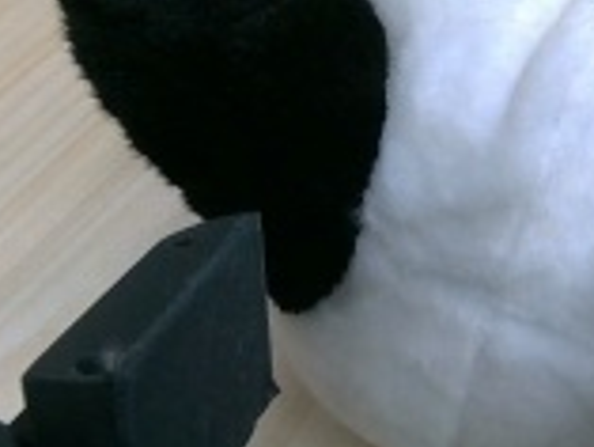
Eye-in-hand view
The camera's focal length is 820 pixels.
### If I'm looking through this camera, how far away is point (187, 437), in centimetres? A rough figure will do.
8 centimetres from the camera.

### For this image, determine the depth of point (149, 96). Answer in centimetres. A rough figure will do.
I'd estimate 13 centimetres.

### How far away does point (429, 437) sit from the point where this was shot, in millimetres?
Around 152 millimetres.

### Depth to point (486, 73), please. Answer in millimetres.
The depth is 136 millimetres.

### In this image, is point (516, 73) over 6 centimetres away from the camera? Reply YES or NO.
YES

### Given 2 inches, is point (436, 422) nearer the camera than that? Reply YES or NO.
NO

